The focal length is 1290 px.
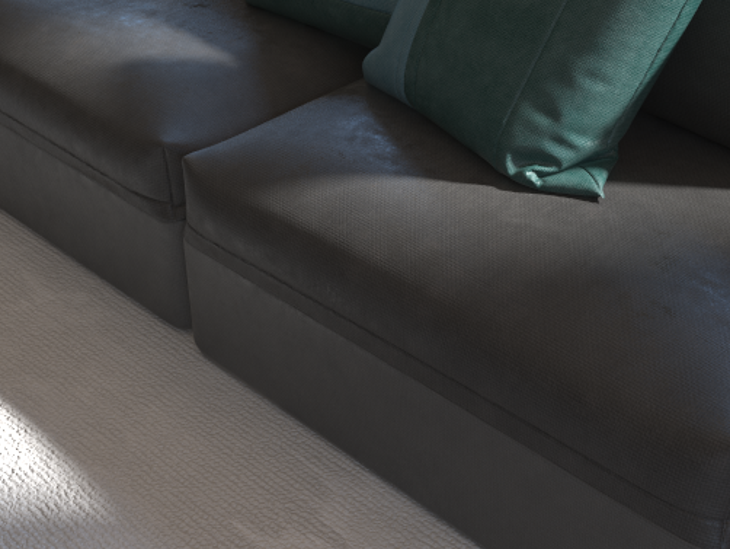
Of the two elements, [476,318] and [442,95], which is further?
[442,95]

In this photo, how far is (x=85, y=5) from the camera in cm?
244

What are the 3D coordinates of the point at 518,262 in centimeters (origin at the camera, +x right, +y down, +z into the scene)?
(19, -1, 162)

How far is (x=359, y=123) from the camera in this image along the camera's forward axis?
1944 mm

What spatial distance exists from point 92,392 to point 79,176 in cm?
41

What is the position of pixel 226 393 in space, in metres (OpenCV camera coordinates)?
(-0.22, 0.19, 2.04)

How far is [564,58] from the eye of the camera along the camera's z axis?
5.58 ft

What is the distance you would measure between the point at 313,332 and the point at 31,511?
0.48 meters

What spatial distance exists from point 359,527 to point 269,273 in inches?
15.2

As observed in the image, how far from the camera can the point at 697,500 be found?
1385 millimetres

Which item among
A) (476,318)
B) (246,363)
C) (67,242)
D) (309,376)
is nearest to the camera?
(476,318)

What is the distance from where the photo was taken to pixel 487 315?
5.19ft

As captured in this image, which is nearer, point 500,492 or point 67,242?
point 500,492

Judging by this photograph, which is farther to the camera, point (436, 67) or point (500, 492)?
point (436, 67)

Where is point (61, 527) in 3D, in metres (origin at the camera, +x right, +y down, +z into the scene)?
(-0.43, 0.35, 1.79)

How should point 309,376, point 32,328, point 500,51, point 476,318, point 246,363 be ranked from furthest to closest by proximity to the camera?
point 32,328, point 246,363, point 309,376, point 500,51, point 476,318

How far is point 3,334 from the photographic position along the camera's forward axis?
7.29ft

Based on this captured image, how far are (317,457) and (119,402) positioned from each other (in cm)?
35

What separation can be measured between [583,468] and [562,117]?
0.49 metres

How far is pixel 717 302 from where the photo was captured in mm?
1519

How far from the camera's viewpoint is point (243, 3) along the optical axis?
2.41 metres

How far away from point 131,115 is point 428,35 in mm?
542

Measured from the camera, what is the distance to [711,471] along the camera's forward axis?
1.37 meters
